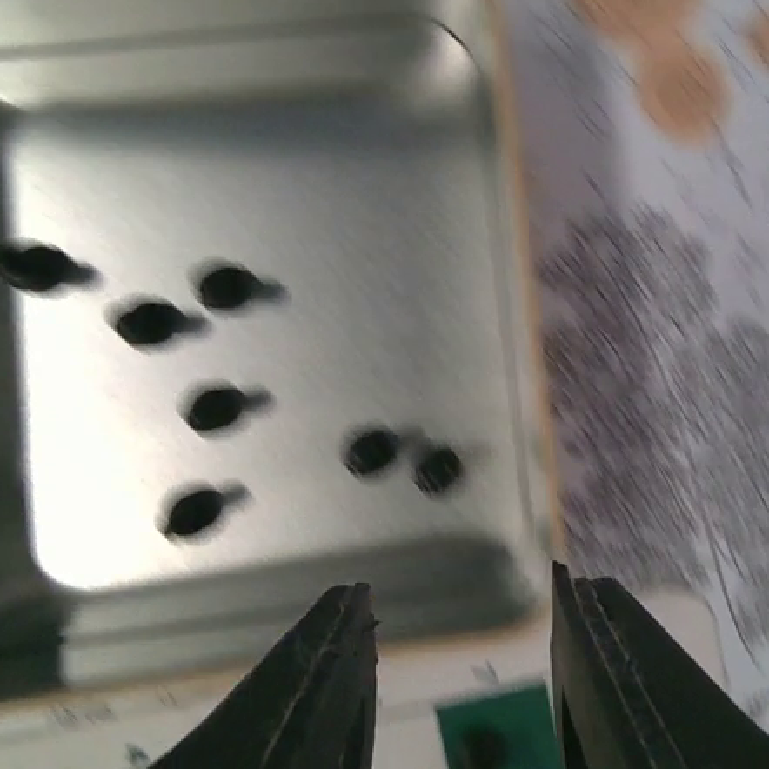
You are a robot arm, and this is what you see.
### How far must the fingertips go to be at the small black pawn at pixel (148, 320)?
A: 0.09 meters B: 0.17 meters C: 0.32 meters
B

